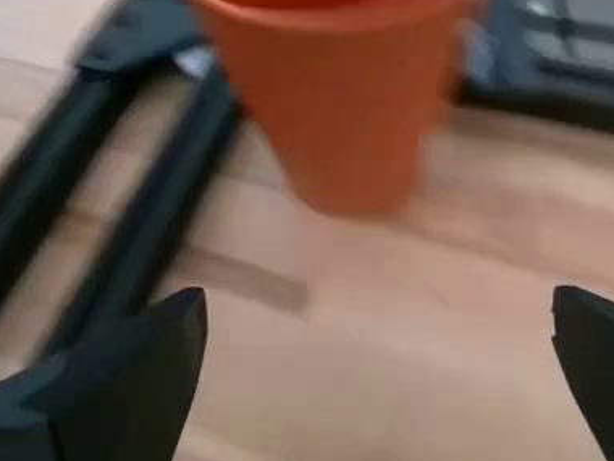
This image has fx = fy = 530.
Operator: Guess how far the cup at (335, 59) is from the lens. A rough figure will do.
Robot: 115 mm
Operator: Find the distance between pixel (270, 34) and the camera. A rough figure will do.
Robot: 111 mm
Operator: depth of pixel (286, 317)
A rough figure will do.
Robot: 187 mm
